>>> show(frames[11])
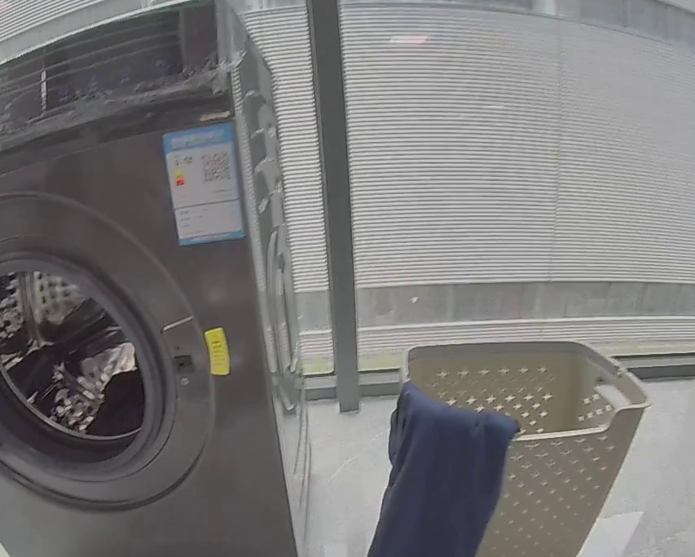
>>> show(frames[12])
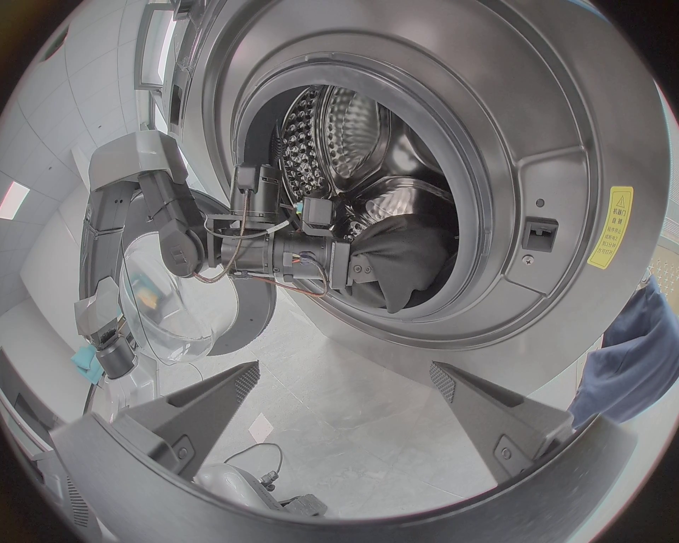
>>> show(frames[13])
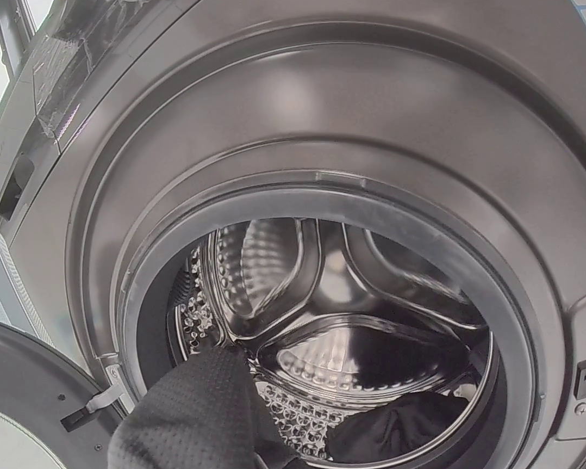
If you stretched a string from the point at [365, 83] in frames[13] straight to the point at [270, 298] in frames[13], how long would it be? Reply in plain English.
The real-world distance between the point at [365, 83] in frames[13] and the point at [270, 298] in frames[13] is approximately 40.7 cm.
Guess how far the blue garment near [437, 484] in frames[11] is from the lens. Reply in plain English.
The scene depth at the blue garment near [437, 484] in frames[11] is 51.0 cm.
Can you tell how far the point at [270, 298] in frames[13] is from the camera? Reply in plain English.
The camera's distance to the point at [270, 298] in frames[13] comes out to 48.5 cm.
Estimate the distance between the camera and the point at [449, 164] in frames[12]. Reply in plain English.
Measured from the camera, the point at [449, 164] in frames[12] is 8.8 cm away.
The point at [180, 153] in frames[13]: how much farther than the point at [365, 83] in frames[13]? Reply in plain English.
Relative to the camera, the point at [180, 153] in frames[13] is deeper than the point at [365, 83] in frames[13] by 3.4 cm.
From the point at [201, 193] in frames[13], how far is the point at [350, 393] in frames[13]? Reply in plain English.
The point at [350, 393] in frames[13] lies at a distance from the point at [201, 193] in frames[13] of about 48.6 cm.
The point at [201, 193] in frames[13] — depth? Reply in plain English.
Seen from the camera, the point at [201, 193] in frames[13] lies at a depth of 15.7 cm.
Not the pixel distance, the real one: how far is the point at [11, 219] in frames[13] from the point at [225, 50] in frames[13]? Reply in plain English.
The distance separating the point at [11, 219] in frames[13] and the point at [225, 50] in frames[13] is roughly 29.8 cm.
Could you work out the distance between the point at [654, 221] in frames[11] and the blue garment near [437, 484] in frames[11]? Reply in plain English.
The estimated distance from the blue garment near [437, 484] in frames[11] to the point at [654, 221] in frames[11] is 127.5 cm.
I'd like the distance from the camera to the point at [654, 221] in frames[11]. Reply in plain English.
The point at [654, 221] in frames[11] lies at roughly 127.7 cm from the camera.
